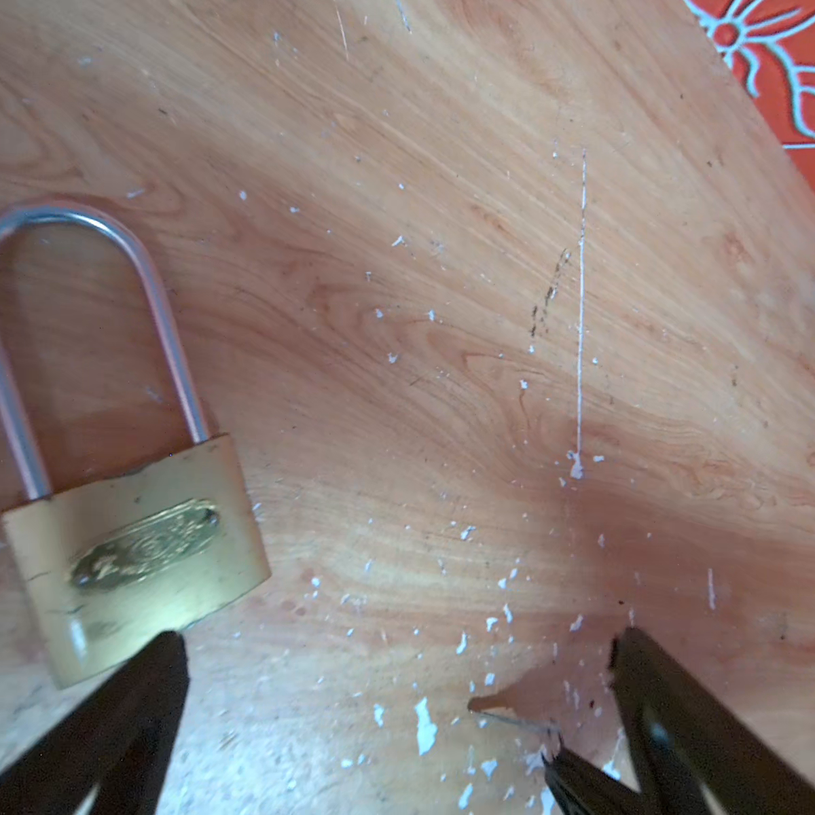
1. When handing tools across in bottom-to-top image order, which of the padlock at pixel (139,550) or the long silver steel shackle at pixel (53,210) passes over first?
the padlock
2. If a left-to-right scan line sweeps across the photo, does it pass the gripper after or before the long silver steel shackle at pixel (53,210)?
after
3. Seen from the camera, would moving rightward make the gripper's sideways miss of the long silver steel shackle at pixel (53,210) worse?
yes
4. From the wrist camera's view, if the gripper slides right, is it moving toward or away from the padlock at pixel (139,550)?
away from
